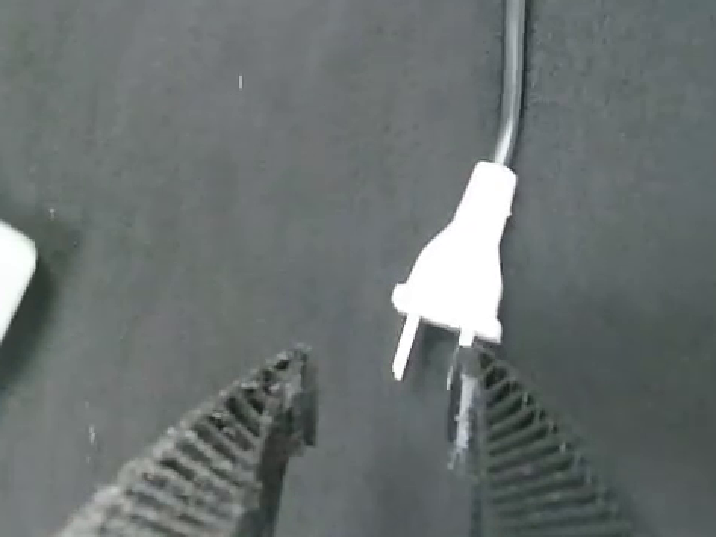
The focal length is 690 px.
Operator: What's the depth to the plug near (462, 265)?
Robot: 15.8 centimetres
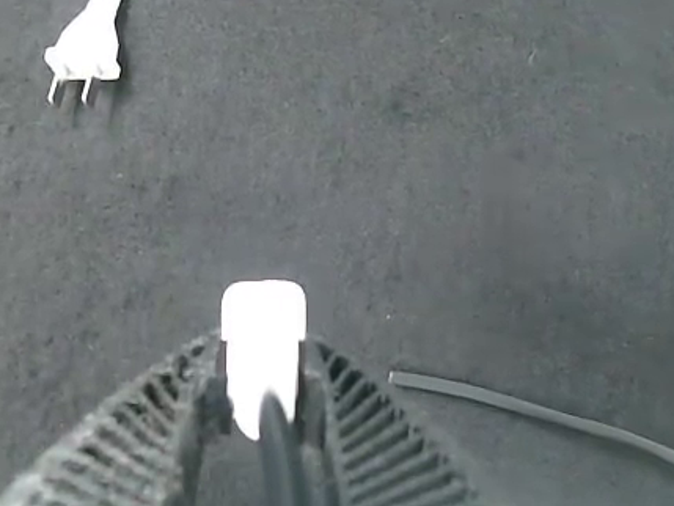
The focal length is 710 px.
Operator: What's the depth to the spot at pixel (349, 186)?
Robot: 23.5 centimetres
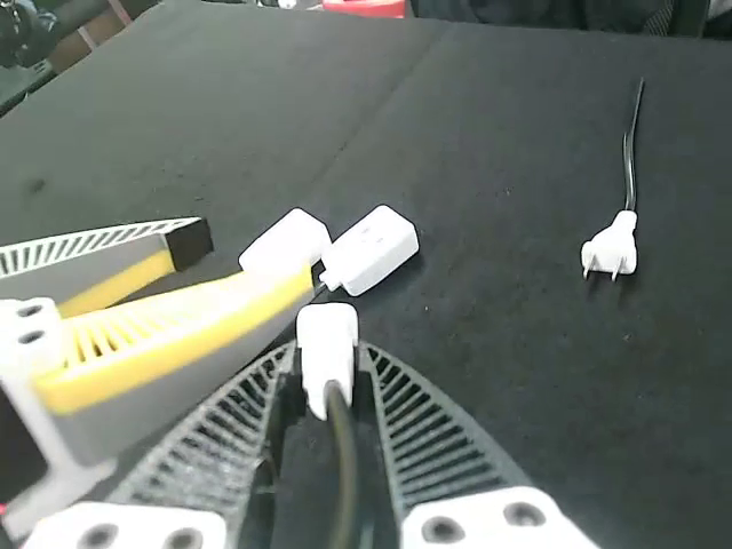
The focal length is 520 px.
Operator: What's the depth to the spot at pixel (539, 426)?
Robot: 21.3 centimetres
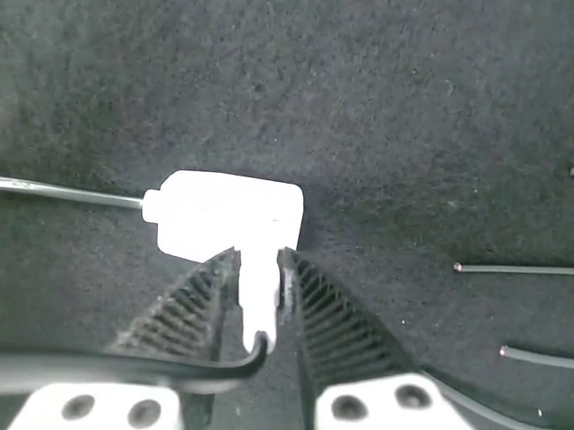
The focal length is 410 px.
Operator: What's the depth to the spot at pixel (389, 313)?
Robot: 16.3 centimetres
